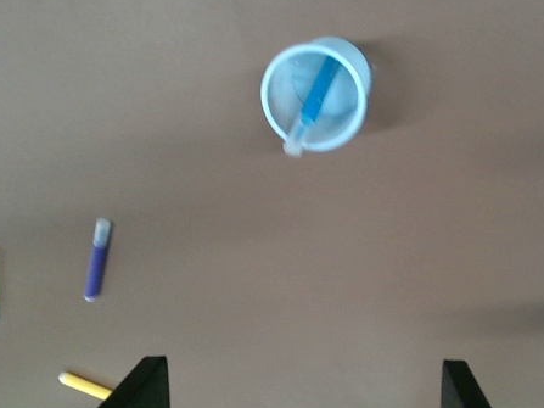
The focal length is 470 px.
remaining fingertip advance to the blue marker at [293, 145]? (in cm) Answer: Close to 25.7 cm.
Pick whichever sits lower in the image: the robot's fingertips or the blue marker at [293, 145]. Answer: In the image, the robot's fingertips appear lower than the blue marker at [293, 145].
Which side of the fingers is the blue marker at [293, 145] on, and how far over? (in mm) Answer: Roughly 28 mm left for the blue marker at [293, 145].
